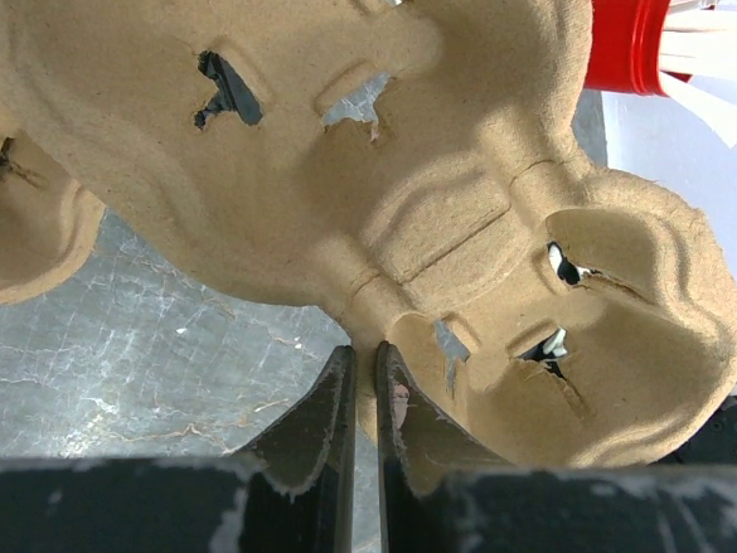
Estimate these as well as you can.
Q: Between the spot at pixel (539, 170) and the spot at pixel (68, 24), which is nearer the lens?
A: The spot at pixel (68, 24).
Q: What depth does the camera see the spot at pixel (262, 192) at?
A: Approx. 0.142 meters.
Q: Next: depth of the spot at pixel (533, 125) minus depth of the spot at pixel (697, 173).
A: Approx. -0.597 meters.
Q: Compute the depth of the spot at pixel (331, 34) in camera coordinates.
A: Approx. 0.137 meters.
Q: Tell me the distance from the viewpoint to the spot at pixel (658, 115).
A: Approx. 0.694 meters.
